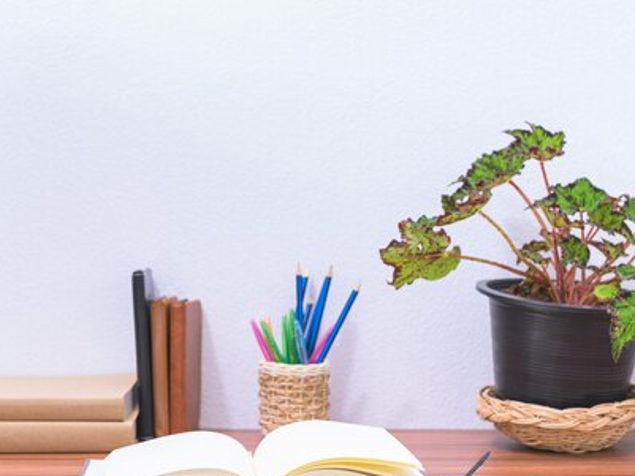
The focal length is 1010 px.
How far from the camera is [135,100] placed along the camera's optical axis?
1.32m

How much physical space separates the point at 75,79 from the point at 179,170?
182 mm

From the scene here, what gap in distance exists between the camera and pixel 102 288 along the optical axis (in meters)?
1.32

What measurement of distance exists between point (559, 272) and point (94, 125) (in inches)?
24.5

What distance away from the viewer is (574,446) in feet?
3.82

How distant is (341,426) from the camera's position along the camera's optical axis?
1.10 m

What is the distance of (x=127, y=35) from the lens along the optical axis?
52.0 inches

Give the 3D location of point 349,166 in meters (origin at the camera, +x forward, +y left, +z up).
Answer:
(1.33, -0.04, 0.09)

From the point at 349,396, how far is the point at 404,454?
36 cm

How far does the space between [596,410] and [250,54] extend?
24.4 inches

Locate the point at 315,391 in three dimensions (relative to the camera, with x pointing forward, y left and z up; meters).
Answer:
(1.22, 0.00, -0.19)

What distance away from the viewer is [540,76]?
1.33 metres

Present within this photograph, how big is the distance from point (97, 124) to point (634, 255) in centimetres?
71

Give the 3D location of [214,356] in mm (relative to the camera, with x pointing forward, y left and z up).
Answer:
(1329, 135, -156)

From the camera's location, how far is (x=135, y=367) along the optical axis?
52.4 inches

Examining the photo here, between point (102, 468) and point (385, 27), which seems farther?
point (385, 27)

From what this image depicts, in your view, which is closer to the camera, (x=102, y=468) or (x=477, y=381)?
(x=102, y=468)

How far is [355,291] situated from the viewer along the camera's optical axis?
4.13ft

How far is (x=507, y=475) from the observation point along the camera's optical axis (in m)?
1.08

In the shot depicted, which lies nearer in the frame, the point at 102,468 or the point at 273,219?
the point at 102,468

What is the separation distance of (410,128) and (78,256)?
0.47 m
